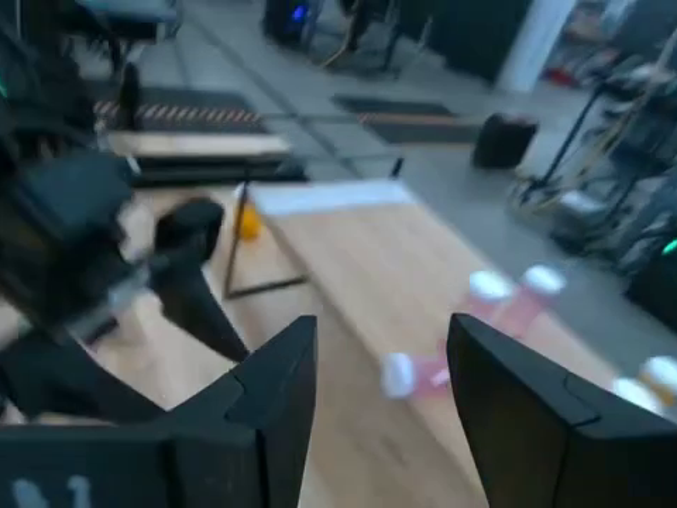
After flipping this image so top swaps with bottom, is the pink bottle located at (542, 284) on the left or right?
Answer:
Right.
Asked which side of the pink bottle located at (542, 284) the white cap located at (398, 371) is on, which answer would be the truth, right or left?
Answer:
Left.
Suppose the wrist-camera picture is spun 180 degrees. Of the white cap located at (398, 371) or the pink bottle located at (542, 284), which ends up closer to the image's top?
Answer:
The white cap.
